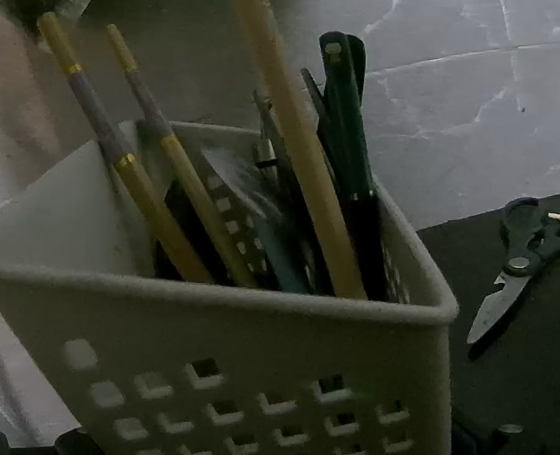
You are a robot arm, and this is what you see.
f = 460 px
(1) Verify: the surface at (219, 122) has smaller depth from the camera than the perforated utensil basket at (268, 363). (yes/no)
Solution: No.
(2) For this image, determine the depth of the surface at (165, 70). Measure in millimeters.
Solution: 327
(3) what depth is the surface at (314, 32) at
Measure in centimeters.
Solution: 32.1
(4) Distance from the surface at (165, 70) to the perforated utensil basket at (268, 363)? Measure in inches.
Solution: 11.9
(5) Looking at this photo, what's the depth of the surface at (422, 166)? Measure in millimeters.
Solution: 364
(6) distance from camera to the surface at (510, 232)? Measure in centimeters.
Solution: 32.6
